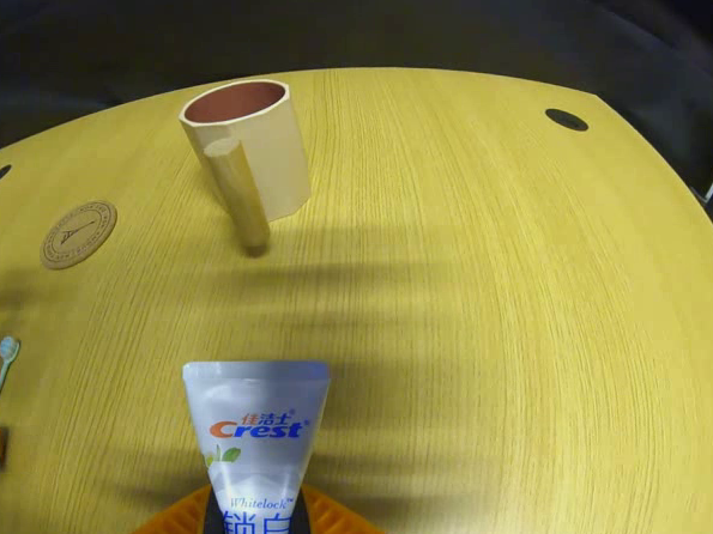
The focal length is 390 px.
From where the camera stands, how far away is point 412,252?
0.274 metres

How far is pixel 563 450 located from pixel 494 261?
0.150 m

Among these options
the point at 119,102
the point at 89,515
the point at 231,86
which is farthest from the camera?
the point at 119,102

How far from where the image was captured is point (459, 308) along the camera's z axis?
9.61 inches

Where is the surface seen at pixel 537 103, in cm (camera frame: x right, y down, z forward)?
(25.8, -25.2, 43.5)

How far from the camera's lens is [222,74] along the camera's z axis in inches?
18.90

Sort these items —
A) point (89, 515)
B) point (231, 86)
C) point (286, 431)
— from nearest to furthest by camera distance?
point (286, 431)
point (89, 515)
point (231, 86)

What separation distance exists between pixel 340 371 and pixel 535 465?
135 mm

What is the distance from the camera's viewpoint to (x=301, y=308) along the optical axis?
24.7 centimetres

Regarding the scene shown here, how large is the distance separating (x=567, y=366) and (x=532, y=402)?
0.039 metres

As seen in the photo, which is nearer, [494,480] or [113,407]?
[494,480]

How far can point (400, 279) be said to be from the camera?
0.850 feet

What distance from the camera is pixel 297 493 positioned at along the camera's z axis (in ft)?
0.358

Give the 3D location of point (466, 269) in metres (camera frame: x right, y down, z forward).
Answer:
(0.078, 0.000, 0.264)

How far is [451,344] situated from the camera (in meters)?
0.228

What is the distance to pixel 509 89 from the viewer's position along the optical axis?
457 mm

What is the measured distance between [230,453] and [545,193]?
335 mm

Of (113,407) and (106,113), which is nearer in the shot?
(113,407)

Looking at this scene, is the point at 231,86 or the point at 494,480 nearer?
the point at 494,480

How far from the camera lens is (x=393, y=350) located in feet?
0.743

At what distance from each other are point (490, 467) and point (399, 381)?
79 mm

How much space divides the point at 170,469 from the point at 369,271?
194mm

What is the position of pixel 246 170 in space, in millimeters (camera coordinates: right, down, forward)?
(-61, -66, 215)
